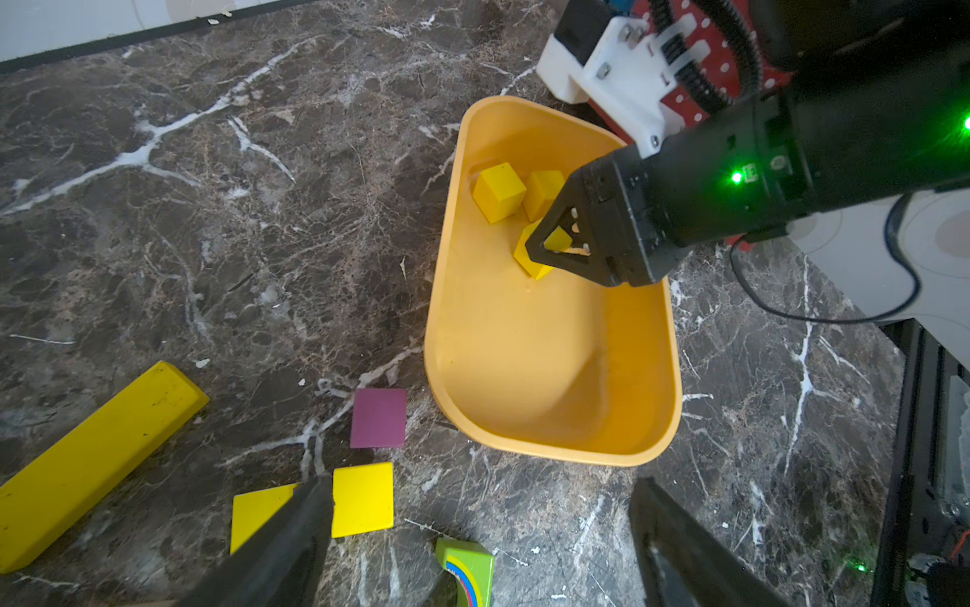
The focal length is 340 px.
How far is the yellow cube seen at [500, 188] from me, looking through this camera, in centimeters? about 27.5 centimeters
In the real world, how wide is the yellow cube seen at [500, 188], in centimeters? about 4.0 centimeters
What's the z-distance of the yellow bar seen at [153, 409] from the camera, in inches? about 7.0 inches
